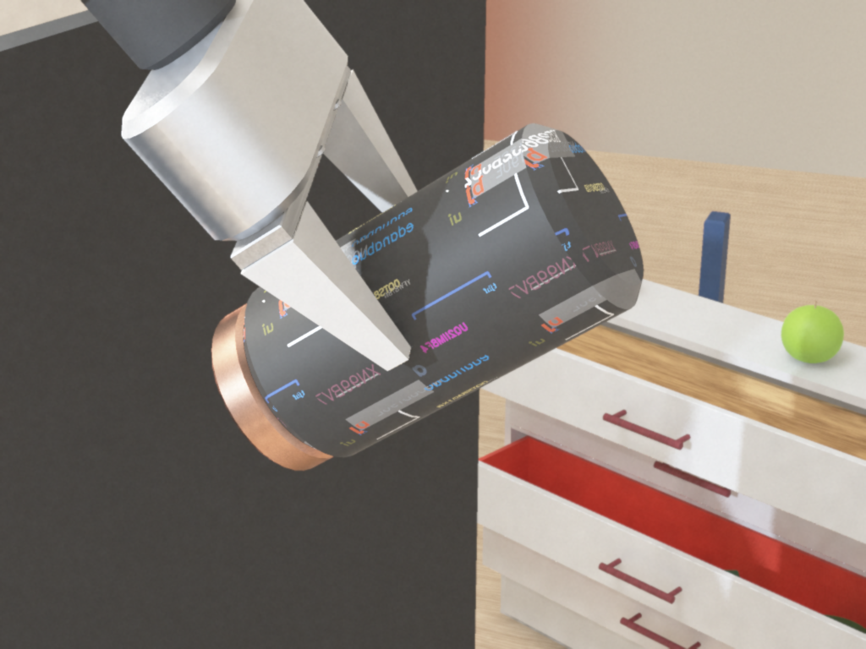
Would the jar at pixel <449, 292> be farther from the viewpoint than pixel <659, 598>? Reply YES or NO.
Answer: NO
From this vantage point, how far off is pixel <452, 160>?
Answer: Maybe 1138 mm.
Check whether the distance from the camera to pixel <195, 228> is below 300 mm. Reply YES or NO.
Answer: NO
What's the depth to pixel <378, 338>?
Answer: About 466 mm from the camera.
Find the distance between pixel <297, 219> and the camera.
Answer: Pixel <297, 219> sits about 442 mm away.
